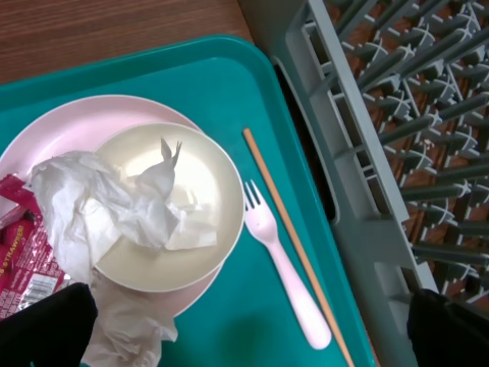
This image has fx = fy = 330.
left-right and up-down from the gripper's centerline to the teal tray at [207, 75] - Left: 0.04m and up: 0.03m.
required lateral move for the red wrapper at [8, 274] - Left.
forward gap from the gripper tips along the gripper's pointing direction to the red wrapper at [8, 274] - 0.11m.
tool tip to the teal tray at [207, 75] along axis - 0.24m.
